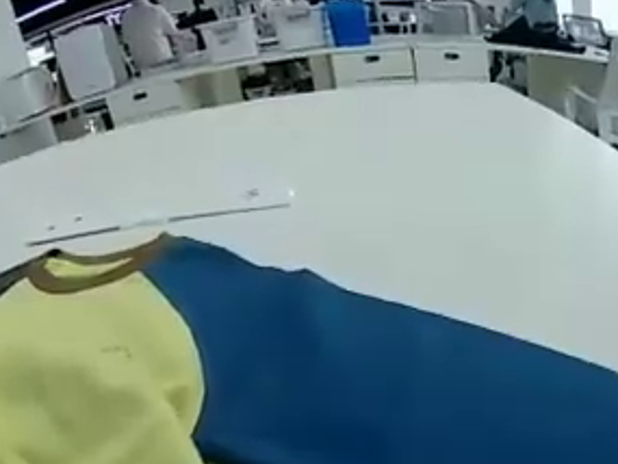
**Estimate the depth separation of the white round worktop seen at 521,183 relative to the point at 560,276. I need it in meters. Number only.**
0.142

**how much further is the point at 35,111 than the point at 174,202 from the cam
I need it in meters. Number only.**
1.761

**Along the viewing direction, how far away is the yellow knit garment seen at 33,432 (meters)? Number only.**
0.159

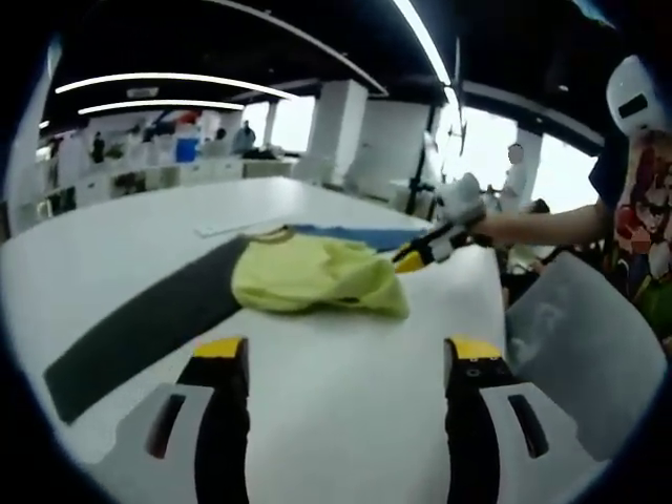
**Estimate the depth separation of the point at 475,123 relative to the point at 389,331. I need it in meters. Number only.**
3.165

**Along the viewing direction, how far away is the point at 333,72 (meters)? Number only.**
3.605

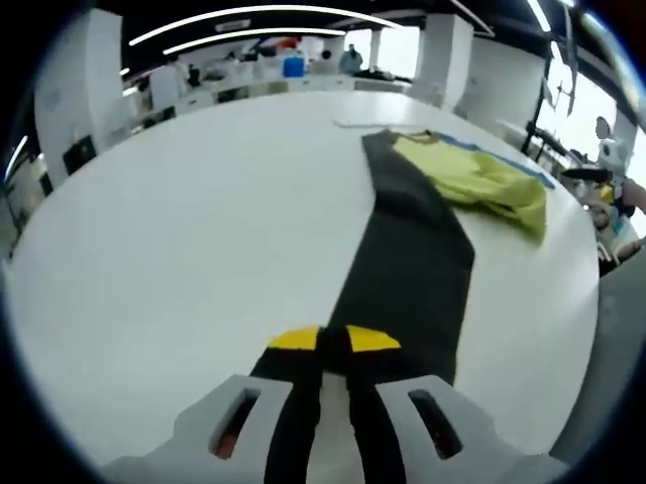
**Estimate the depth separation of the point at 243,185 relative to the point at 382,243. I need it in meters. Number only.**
0.061

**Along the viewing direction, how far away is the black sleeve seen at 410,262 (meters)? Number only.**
0.161

